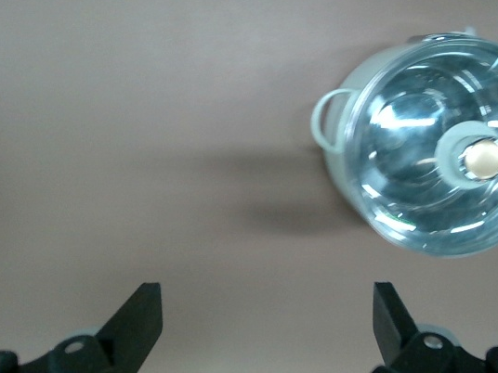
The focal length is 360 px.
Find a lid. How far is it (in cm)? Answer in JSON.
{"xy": [453, 147], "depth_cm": 34.7}
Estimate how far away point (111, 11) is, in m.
0.464
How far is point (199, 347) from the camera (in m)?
0.551
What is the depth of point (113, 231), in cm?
51.1
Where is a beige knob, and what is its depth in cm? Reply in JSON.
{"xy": [485, 157], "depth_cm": 33.1}
